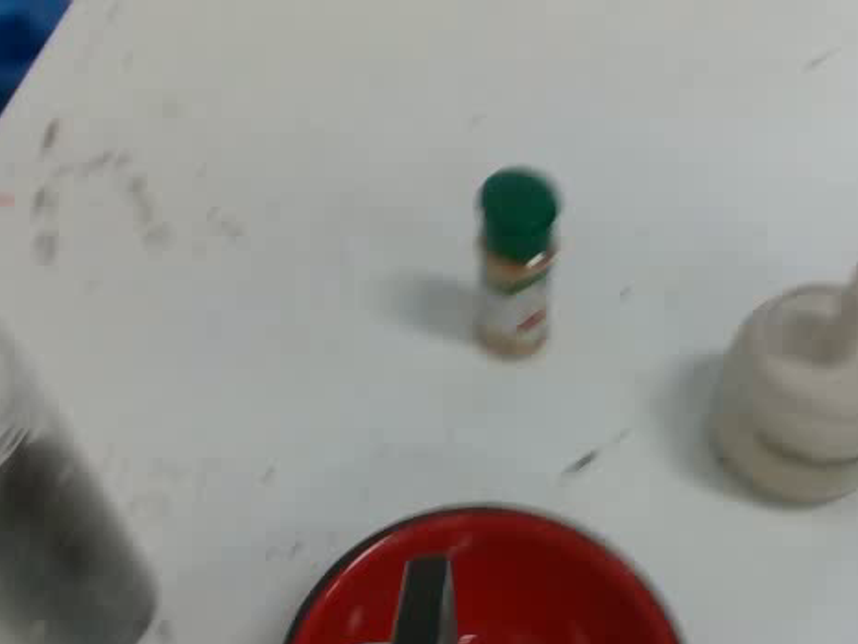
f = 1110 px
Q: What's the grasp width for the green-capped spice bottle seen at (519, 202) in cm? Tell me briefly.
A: Close to 3.1cm.
